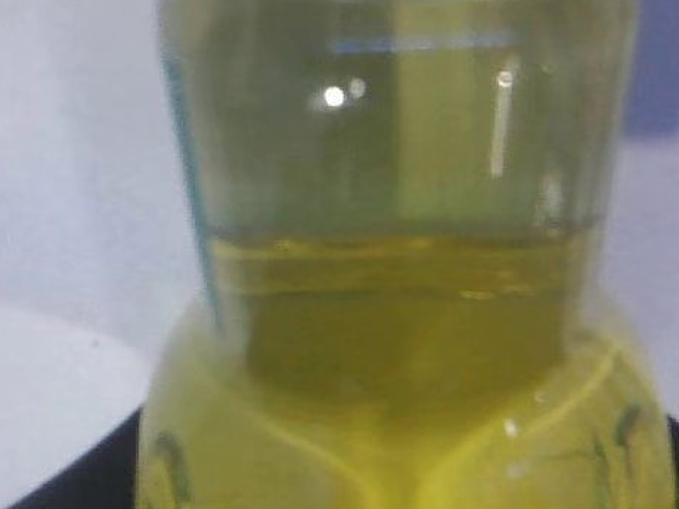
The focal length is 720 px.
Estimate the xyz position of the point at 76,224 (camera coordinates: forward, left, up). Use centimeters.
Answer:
(11.8, 4.1, 0.5)

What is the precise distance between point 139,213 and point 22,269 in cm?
2.2

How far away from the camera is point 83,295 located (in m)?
0.12

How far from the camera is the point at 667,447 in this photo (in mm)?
85

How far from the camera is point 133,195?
115 millimetres

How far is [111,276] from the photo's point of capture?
0.402ft

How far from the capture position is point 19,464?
0.480 ft

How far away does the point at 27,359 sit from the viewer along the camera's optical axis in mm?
132

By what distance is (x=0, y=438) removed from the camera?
14.3 cm

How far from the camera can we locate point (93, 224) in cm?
11.7

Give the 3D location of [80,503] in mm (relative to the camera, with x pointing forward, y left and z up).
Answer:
(79, 26, -25)

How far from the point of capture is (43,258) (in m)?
0.12

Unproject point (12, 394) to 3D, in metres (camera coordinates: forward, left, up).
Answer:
(0.137, 0.058, -0.025)

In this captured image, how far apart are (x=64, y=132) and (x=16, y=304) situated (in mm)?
34
